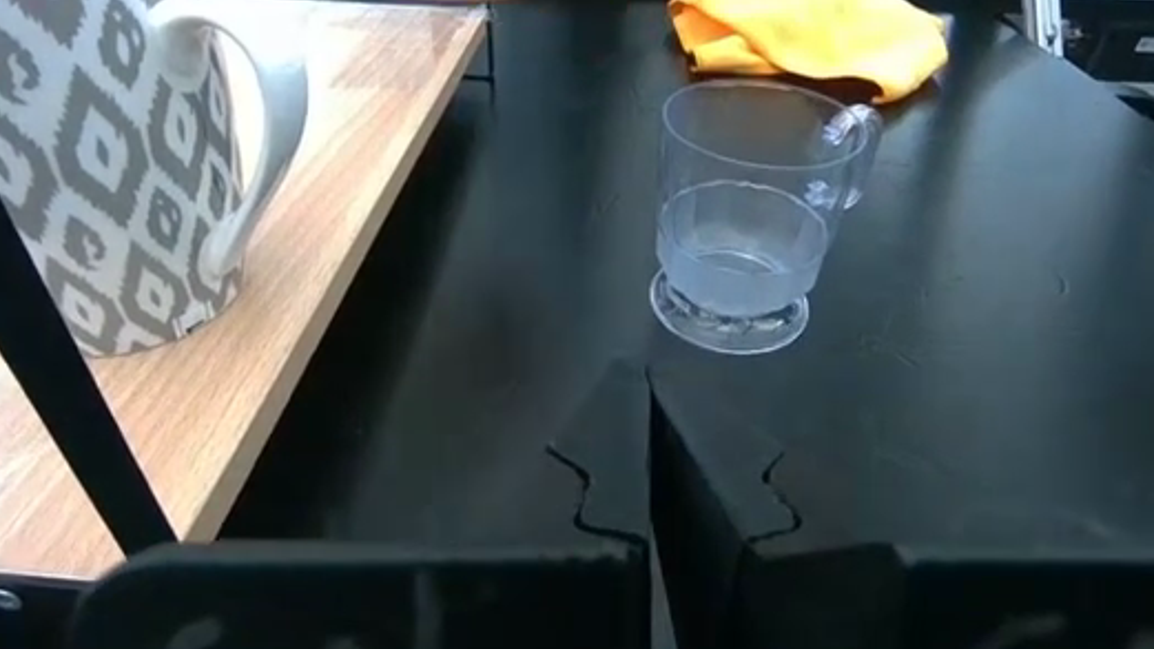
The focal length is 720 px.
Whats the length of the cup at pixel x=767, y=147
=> 0.109 m
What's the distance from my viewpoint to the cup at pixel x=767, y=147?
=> 0.283 m
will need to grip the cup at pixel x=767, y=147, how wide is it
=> 0.066 m
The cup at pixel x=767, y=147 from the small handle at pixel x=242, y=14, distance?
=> 0.192 m
